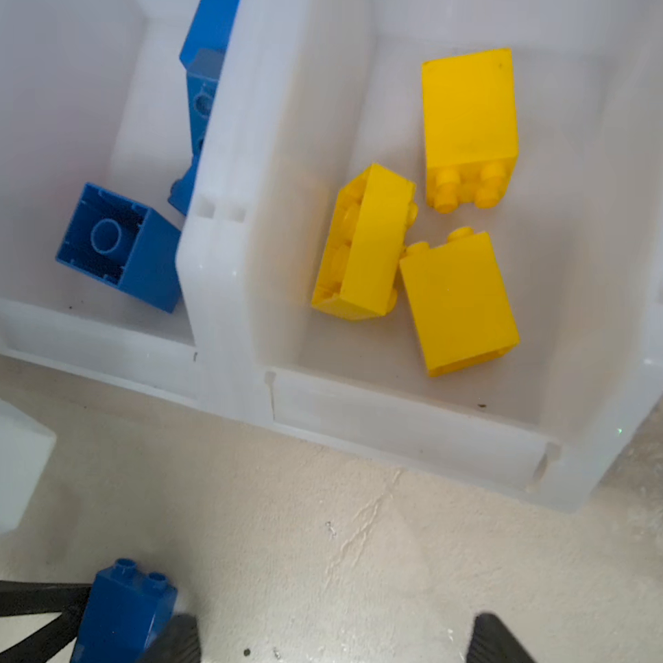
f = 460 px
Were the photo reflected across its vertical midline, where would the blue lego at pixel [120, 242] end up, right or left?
right
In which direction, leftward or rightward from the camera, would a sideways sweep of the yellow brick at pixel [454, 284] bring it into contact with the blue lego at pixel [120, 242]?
leftward
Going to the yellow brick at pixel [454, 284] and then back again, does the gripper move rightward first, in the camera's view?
yes
